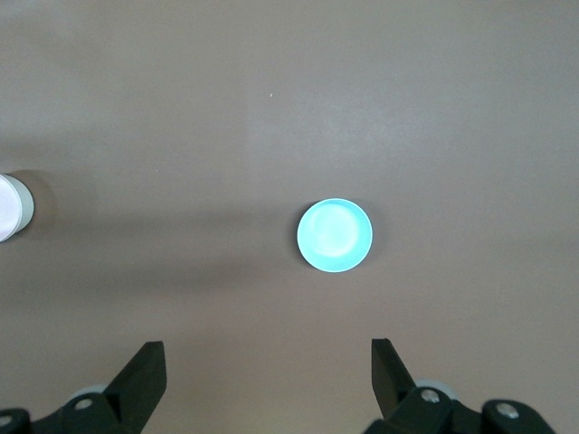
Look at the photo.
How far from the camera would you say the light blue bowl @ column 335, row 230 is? The light blue bowl @ column 335, row 230 sits 58.4cm from the camera.
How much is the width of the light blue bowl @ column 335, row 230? The width across the light blue bowl @ column 335, row 230 works out to 12.0cm.
